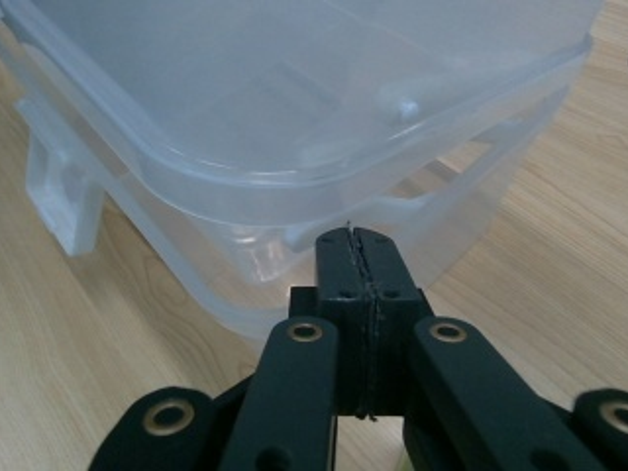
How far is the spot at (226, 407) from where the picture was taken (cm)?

6.2 cm

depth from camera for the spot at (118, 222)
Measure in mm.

292 mm

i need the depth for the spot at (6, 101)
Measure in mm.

381 mm

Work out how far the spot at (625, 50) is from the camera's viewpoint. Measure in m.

0.342 m

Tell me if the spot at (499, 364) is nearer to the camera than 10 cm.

Yes

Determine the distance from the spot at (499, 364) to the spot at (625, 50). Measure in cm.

39.4 cm

